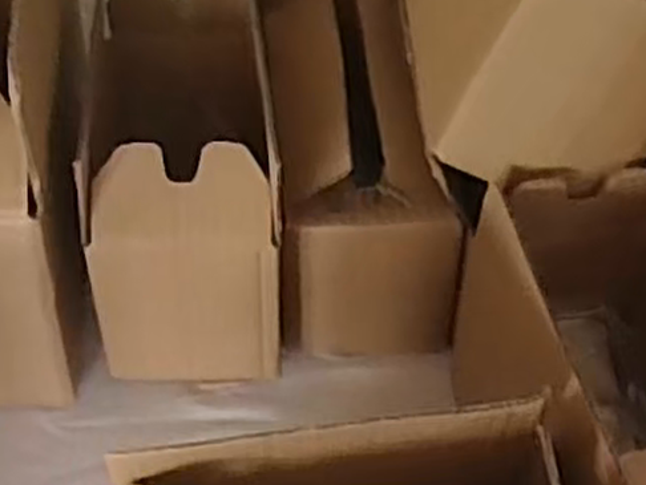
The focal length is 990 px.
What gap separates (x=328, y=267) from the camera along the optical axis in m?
0.521

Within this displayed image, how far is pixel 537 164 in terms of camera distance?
457 millimetres

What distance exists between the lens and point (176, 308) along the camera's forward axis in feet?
1.680

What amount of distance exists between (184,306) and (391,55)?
177 millimetres

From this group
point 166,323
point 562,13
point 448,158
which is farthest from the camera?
point 166,323

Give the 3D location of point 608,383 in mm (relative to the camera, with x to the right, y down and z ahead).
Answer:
(143, 71, 503)

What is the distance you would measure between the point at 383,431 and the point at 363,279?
0.168 m

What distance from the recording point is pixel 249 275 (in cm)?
49.5

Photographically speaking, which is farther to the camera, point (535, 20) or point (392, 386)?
point (392, 386)

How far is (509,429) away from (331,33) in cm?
27.2

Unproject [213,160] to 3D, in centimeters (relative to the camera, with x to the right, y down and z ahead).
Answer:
(-5.4, -4.0, 47.9)

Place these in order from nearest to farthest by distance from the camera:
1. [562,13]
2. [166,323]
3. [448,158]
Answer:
1. [562,13]
2. [448,158]
3. [166,323]

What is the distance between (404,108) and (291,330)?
0.460 ft

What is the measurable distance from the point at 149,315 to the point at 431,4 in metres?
0.220

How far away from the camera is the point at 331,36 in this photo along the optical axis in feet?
1.825

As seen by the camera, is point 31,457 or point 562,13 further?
point 31,457

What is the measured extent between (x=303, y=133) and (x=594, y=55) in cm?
15.5

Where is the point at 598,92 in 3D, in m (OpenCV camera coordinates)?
(0.117, -0.064, 0.426)

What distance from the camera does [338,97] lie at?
0.521 m

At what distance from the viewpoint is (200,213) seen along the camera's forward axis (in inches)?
19.06

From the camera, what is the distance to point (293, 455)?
36.6cm

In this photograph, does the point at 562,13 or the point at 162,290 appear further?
the point at 162,290

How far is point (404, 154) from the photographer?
500 mm
